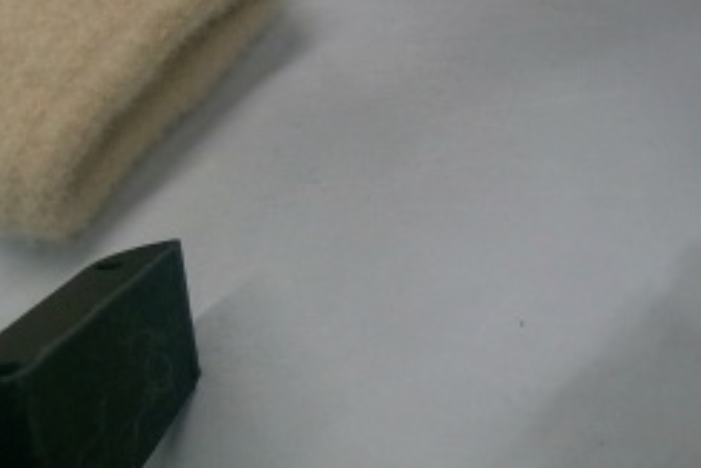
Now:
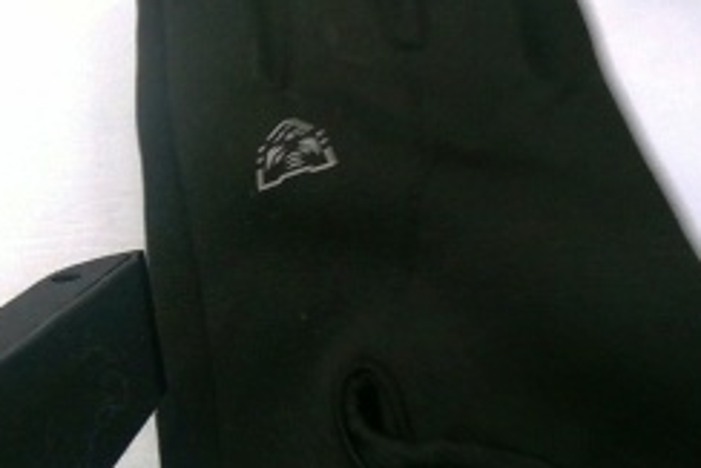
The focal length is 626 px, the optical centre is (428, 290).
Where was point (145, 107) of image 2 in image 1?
out of view
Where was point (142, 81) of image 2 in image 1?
out of view
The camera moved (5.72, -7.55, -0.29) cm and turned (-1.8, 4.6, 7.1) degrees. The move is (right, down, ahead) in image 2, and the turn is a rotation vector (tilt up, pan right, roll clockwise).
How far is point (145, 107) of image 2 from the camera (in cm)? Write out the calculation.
Match in image 1: out of view, so can't triangulate
Depth by eye ~ 15.0 cm
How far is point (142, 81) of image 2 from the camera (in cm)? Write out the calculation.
Match in image 1: out of view, so can't triangulate
Depth by eye ~ 15.3 cm
